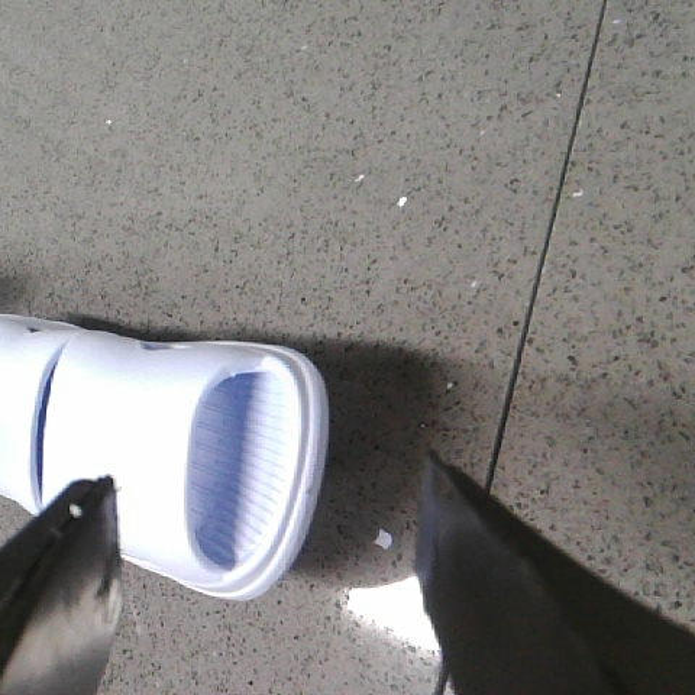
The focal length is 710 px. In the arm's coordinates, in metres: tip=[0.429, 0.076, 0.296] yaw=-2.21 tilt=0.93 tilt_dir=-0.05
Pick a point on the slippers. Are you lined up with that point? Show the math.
Slippers: pixel (154, 435)
Where the gripper would land, going straight down: (581, 568)
Error right in the image ≈ -0.124 m
Error up in the image ≈ 0.051 m
Image right, in the arm's axes = (cos(yaw), sin(yaw)) = (cos(-2.21), sin(-2.21)) = (-0.597, -0.803)
Image up, in the arm's axes = (-sin(yaw), cos(yaw)) = (0.803, -0.597)
Move = error right × image right + error up × image up = -0.124 × (-0.597, -0.803) + 0.051 × (0.803, -0.597) = (0.115, 0.069) m
Goal = tip + move = (0.429, 0.076) + (0.115, 0.069) = (0.544, 0.145) m
Distance to move = √(0.115² + 0.069²) = 0.134 m
Lined up (within 0.02 m)? 0.134 ≥ 0.02, so no
